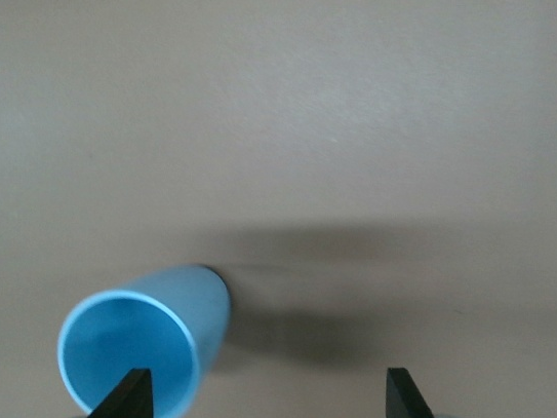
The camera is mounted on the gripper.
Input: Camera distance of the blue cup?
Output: 10.8 inches
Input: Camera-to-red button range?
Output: This photo doesn't show any red button.
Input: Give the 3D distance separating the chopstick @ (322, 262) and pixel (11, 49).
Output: I can't spot any chopstick.
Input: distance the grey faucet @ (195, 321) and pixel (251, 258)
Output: I can't answer that: there isn't a grey faucet in the photo.
